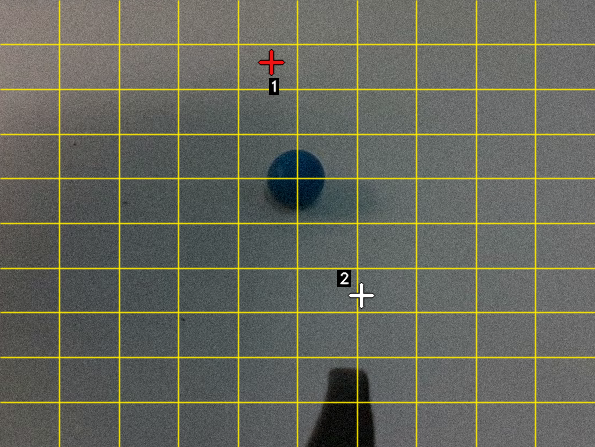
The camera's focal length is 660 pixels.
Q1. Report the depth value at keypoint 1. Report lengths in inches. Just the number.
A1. 25.4

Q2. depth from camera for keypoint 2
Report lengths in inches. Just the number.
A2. 18.3

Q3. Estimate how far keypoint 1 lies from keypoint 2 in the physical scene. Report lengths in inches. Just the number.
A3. 11.2

